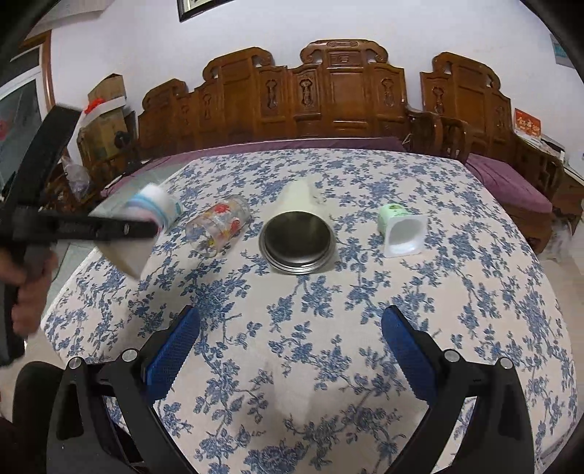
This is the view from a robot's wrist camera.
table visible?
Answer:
yes
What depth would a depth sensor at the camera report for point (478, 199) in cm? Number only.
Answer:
38.3
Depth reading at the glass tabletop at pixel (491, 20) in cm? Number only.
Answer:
no glass tabletop in view
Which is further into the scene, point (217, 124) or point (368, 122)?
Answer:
point (217, 124)
